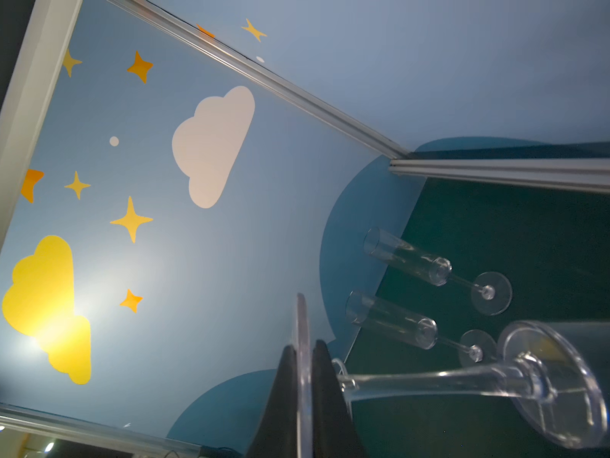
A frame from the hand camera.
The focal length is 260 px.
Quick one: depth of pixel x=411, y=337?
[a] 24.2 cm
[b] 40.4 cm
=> [b] 40.4 cm
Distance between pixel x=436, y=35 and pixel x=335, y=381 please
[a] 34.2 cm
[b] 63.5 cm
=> [a] 34.2 cm
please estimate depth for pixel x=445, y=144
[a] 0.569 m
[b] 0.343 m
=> [a] 0.569 m
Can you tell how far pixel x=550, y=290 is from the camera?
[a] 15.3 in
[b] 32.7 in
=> [a] 15.3 in
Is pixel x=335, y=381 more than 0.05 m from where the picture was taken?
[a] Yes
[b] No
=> [a] Yes
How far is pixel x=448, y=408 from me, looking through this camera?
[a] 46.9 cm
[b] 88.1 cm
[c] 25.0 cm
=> [a] 46.9 cm
